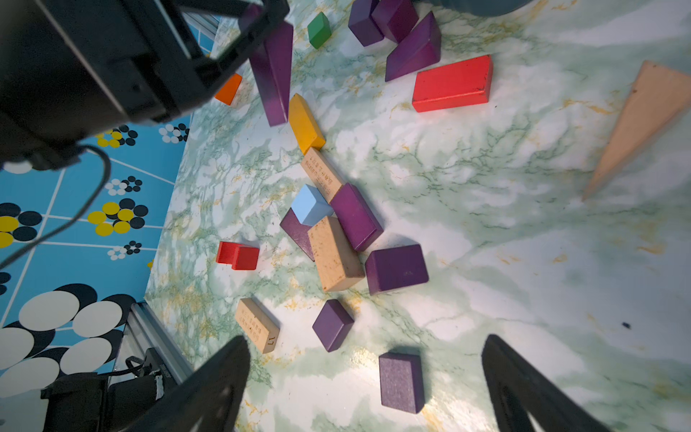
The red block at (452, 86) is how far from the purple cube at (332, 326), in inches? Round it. Estimated: 8 in.
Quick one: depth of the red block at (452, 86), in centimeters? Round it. The camera is 19 cm from the red block at (452, 86).
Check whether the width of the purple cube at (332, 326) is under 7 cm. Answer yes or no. yes
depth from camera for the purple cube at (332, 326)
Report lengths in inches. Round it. The purple cube at (332, 326) sits about 9 in away.
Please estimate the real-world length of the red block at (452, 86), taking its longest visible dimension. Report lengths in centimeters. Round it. Approximately 6 cm.
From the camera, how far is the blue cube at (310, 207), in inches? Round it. Depth: 9 in.
